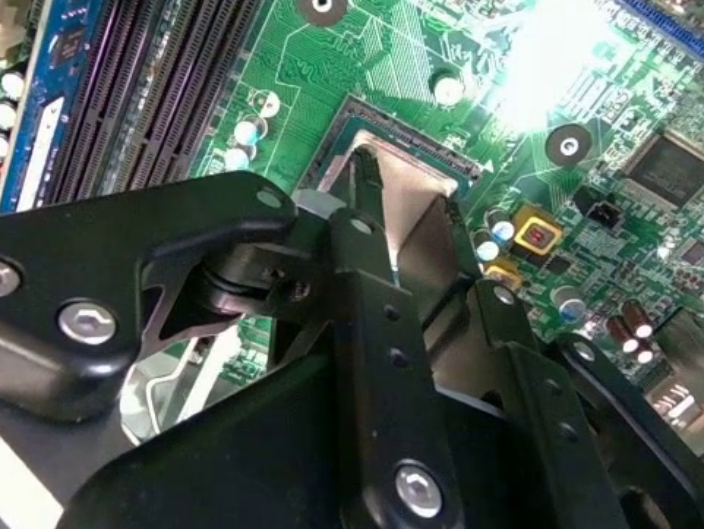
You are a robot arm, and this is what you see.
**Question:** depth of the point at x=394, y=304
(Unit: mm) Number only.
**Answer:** 95

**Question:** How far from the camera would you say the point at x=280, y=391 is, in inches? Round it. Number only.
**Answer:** 3

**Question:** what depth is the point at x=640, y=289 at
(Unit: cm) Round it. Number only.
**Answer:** 18

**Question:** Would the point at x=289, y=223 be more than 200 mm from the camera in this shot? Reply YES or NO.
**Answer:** NO

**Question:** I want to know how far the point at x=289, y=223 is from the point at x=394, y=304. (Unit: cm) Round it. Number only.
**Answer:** 3

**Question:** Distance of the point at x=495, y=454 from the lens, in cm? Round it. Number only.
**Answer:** 8

